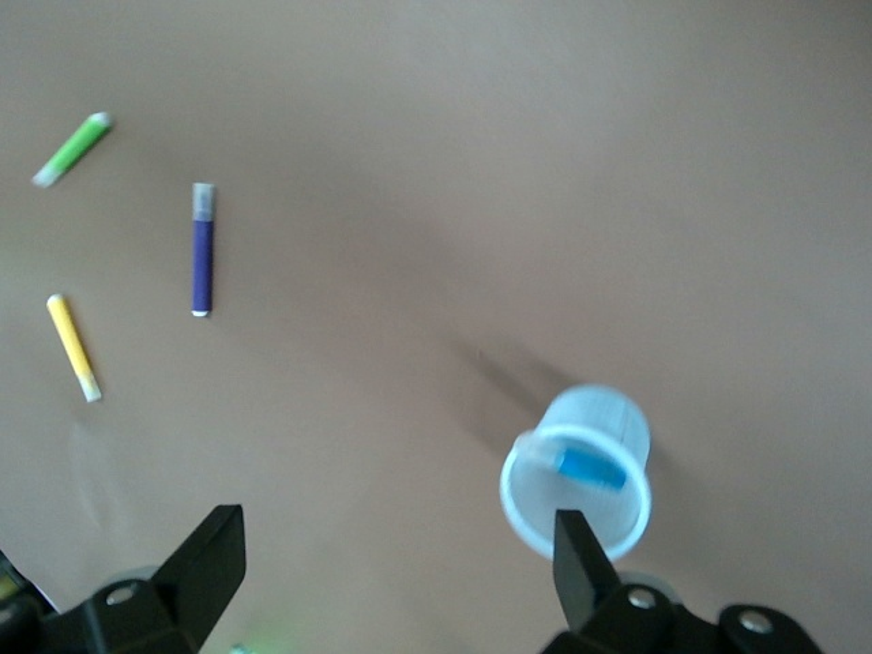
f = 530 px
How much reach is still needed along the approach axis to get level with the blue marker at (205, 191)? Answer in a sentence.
In the gripper's forward direction, the gap from the tips to the blue marker at (205, 191) measures 36.1 centimeters.

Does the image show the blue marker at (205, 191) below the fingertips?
No.

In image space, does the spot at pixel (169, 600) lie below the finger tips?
Yes.

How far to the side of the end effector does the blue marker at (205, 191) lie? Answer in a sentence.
Measured sideways from the fingers, the position of the blue marker at (205, 191) is 21.0 centimeters left.

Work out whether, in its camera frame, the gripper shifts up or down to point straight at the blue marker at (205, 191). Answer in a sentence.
In this camera frame, the fingers aim at the blue marker at (205, 191) once they move up.

